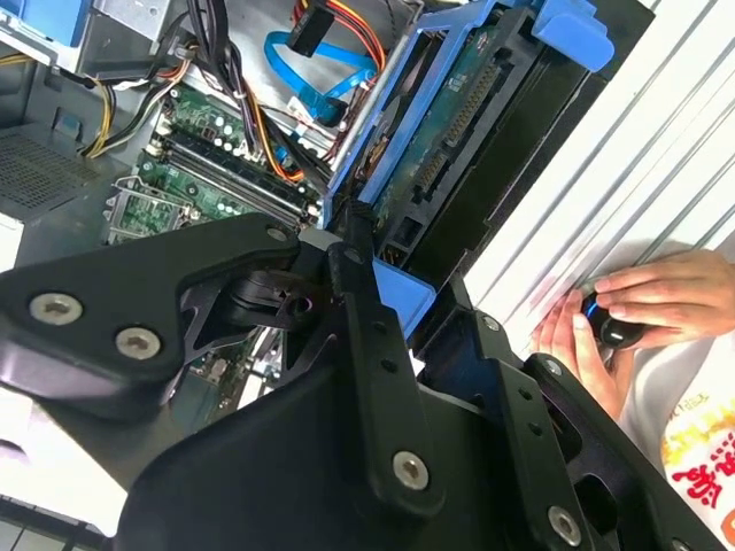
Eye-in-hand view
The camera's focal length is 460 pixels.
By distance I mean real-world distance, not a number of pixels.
How long would a straight line from point <651, 524> to point <148, 287> be? -> 0.097 m
In terms of depth, which comes first from the camera: point <148, 287> or point <585, 439>? -> point <148, 287>
From where this photo was taken, how far away is point <163, 389>? -> 0.065 m
Point <558, 212> — depth? -> 0.450 m
